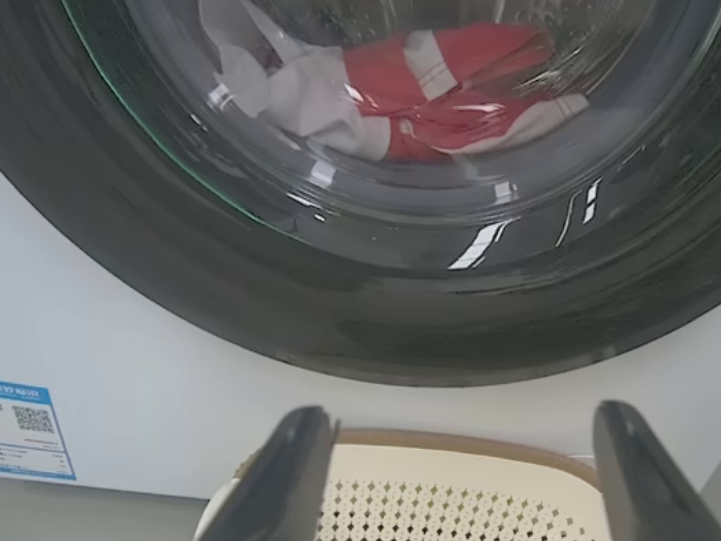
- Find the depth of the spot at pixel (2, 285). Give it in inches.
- Maybe 17.3 inches.
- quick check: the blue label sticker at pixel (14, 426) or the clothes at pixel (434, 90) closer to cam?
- The clothes, by the look of it.
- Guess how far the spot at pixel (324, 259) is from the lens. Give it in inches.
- Close to 15.9 inches.
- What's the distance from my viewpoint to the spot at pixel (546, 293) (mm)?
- Looks like 383 millimetres.
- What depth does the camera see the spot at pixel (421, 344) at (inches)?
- 16.0 inches from the camera.
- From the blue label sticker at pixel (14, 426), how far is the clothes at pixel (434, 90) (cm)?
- Estimated: 37.4 centimetres.
